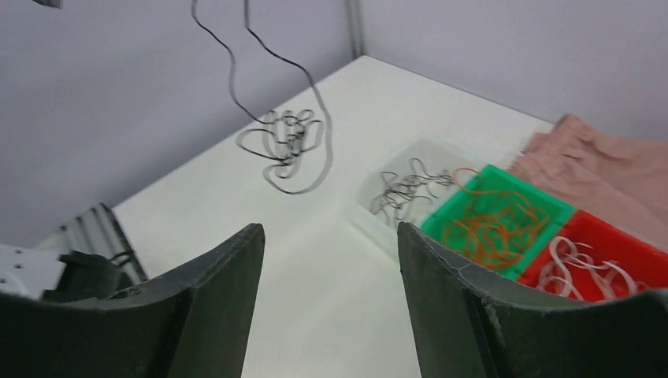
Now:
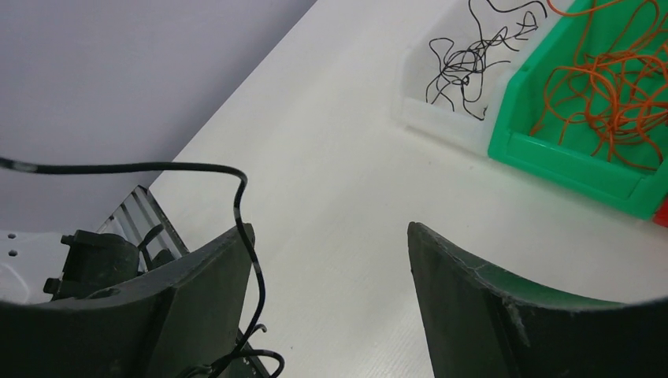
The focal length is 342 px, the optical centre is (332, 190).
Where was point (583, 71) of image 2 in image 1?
[464, 226]
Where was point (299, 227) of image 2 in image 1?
hidden
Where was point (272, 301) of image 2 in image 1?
hidden
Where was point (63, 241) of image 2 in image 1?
[61, 259]
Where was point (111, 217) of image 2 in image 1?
[63, 227]
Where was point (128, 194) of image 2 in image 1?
[87, 208]
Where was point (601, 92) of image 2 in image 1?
[475, 238]
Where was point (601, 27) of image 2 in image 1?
[480, 200]
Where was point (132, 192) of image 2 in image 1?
[92, 208]
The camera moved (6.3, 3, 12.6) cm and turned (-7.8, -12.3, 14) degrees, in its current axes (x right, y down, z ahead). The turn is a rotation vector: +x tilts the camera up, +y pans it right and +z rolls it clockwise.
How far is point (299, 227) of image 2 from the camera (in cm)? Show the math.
In image 1: hidden, so can't triangulate
Depth by eye ~ 40.3 cm
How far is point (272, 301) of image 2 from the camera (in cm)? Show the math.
In image 1: hidden, so can't triangulate
Depth by eye ~ 36.9 cm
